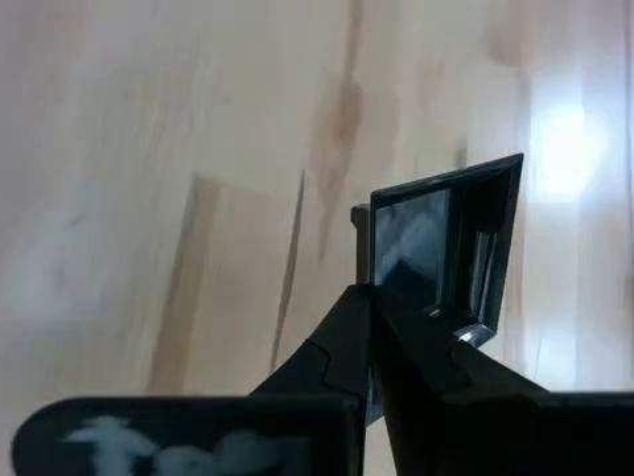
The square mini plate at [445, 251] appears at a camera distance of 0.113 meters.
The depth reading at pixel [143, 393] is 0.150 meters.
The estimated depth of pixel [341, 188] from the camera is 0.189 meters.
